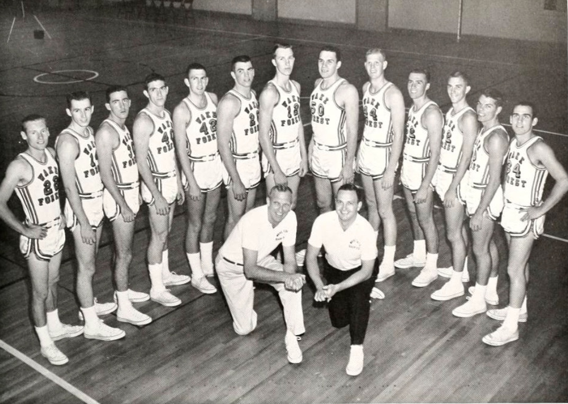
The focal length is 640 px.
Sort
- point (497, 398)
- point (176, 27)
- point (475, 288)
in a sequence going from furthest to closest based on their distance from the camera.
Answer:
point (176, 27) > point (475, 288) > point (497, 398)

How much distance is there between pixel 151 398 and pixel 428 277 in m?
2.92

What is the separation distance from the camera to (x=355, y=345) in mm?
4984

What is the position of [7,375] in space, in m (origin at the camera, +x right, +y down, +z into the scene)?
(-2.16, 1.35, 5.04)

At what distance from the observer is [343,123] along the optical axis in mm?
6301

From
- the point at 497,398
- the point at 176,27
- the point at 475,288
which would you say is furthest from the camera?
the point at 176,27

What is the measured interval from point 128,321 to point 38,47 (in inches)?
642

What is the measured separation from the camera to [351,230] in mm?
5031

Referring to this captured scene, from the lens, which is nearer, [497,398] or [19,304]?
[497,398]

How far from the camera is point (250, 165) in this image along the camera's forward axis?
248 inches

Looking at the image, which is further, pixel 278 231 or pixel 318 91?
pixel 318 91

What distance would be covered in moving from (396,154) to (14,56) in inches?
625

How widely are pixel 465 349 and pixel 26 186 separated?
3.66 meters

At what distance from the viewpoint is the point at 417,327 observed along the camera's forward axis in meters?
5.58

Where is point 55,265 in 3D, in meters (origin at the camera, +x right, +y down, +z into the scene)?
(-1.80, 0.50, 5.07)

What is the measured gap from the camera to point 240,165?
6.28 meters

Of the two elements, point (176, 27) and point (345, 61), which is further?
point (176, 27)

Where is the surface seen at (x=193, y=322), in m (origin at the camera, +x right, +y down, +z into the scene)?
(-0.81, 1.07, 5.75)

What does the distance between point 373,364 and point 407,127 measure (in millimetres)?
2260

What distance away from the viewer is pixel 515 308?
17.4 ft

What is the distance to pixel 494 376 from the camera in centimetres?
490

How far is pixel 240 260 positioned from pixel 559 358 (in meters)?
2.66

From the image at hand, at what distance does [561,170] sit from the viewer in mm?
4859
